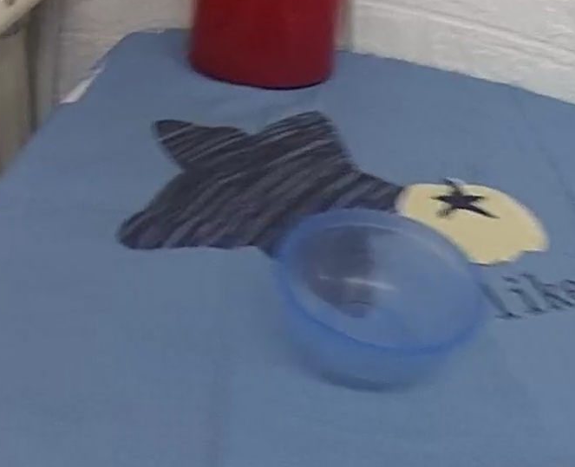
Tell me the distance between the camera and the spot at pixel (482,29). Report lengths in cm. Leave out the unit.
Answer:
62.8
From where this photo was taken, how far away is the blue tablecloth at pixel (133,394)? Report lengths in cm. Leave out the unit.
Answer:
27.8
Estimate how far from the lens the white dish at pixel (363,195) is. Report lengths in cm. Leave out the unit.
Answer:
Not in view.
